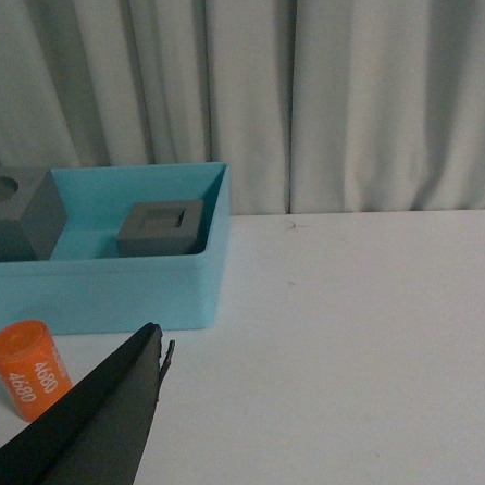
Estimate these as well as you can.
Should the jaws be shifted right to match up with the box seen at (89, 289)? True or false?

false

If the end effector should aim straight at the orange cylinder, what in-plane move is needed (centimetres)? A rough figure will do.

22 centimetres to the left and 19 centimetres down

Report the distance the box seen at (89, 289) lies ahead of the fingertips along the gripper's heading. [centimetres] A rough figure will do.

27 centimetres

After a 40 centimetres push forward along its pointing axis, is the end effector still shy of the orange cylinder? True or false?

false

